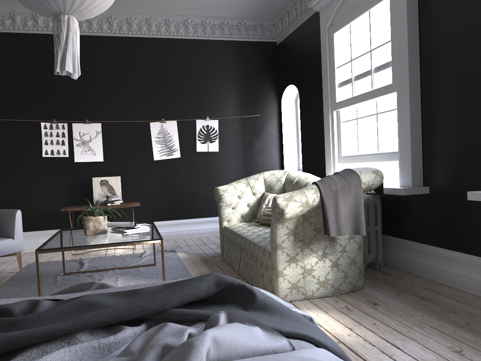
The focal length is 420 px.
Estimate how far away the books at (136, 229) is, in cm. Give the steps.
Edge pixels: (111, 230), (150, 228)
Physical size: about 39.1 cm
Size in the image = sqrt((150 - 111)^2 + (230 - 228)^2) = 39 px
Depth = focal length * physical size / size in the image = 420 * 39.1 / 39 = 421.1 cm
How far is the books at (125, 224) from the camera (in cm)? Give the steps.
Edge pixels: (107, 224), (149, 225)
Physical size: about 42.9 cm
Size in the image = sqrt((149 - 107)^2 + (225 - 224)^2) = 42 px
Depth = focal length * physical size / size in the image = 420 * 42.9 / 42 = 429.0 cm
